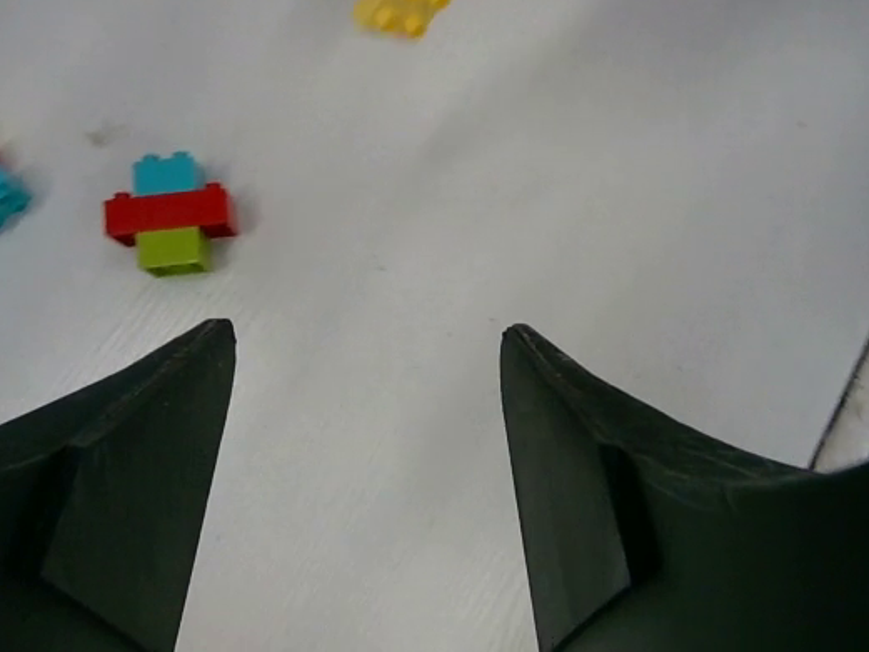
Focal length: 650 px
- A card covers exactly one half of the image, right or left. Which half must it be if the smaller lime brick at (169, 252) is showing?
- Right.
- Panning which way, right or left, would carry the smaller lime brick at (169, 252) out of view before it ever reaches the centre?
- Right.
- With respect to the red lego at (205, 209), does a leftward slide of the gripper in the camera image move it away from it or toward it?
- Toward it.
